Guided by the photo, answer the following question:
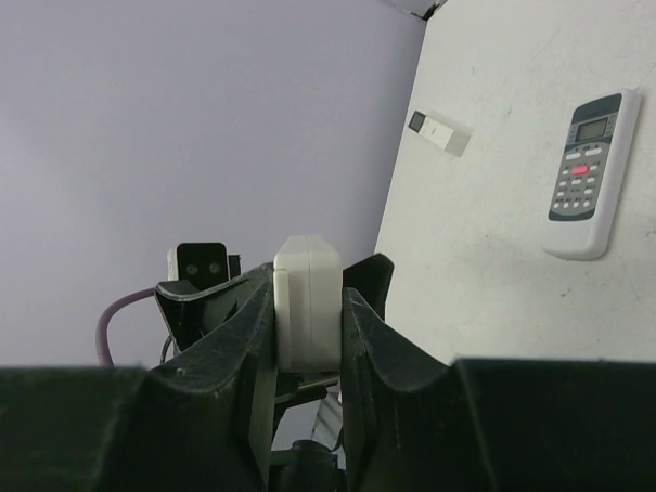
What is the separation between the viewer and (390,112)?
0.83m

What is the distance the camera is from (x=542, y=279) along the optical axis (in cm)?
37.0

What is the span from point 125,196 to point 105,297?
0.17m

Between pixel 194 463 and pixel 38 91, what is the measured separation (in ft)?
2.57

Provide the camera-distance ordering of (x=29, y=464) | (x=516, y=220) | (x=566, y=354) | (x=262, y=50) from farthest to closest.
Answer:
1. (x=262, y=50)
2. (x=516, y=220)
3. (x=566, y=354)
4. (x=29, y=464)

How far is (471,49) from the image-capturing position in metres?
0.60

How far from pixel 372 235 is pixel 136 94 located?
47.7cm

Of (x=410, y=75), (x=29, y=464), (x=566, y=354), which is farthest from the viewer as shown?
(x=410, y=75)

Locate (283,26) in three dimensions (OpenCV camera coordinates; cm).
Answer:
(-8.1, -40.0, 76.7)

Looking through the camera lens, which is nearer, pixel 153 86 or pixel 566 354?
pixel 566 354

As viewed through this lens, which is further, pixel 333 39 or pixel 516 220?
pixel 333 39

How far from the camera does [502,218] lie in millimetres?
442

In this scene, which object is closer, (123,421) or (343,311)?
(123,421)

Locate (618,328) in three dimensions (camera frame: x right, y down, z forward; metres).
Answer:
(0.199, 0.057, 0.295)

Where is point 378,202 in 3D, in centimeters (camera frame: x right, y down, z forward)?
(9.7, -8.4, 81.5)

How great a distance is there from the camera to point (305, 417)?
0.76 metres

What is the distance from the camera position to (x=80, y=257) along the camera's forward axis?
0.66 meters

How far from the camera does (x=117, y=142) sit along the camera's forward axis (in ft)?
2.24

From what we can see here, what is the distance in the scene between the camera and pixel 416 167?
0.67 meters

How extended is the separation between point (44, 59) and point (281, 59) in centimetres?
38.1

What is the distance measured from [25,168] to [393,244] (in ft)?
1.91

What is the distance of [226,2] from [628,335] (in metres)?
0.77

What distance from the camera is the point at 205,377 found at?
7.0 centimetres
